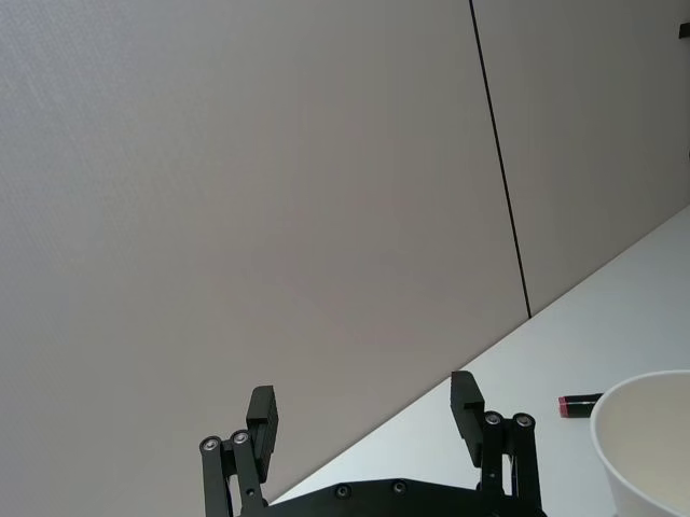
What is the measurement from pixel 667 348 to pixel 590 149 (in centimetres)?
25.4

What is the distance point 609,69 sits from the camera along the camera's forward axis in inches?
20.88

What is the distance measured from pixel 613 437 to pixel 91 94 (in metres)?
0.345

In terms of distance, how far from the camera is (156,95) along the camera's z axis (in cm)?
28.4

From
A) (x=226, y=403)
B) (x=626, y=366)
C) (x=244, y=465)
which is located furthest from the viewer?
(x=626, y=366)

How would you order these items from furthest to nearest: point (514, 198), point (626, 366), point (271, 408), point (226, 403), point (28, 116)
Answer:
1. point (514, 198)
2. point (626, 366)
3. point (226, 403)
4. point (28, 116)
5. point (271, 408)

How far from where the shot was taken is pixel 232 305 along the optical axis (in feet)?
1.069

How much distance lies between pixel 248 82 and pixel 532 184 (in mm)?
335

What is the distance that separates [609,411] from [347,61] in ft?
0.999

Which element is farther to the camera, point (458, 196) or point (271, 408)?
point (458, 196)

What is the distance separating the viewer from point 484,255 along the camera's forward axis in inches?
18.03

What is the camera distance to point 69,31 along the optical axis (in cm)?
25.7

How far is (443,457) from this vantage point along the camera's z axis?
35.5cm

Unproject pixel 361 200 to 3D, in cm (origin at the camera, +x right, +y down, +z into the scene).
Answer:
(1.3, -4.5, 37.3)

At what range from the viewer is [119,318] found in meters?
0.287

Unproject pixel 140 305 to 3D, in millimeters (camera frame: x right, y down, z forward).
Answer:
(-143, 37, 293)

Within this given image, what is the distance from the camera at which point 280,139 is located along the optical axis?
33.1 centimetres

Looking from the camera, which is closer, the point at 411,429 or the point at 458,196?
the point at 411,429

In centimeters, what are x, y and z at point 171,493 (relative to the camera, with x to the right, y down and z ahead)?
(-13.2, 18.2, 31.7)

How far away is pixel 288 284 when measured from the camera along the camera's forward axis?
1.140 feet

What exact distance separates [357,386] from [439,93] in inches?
11.26

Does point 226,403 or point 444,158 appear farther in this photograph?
point 444,158

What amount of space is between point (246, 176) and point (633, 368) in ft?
1.289
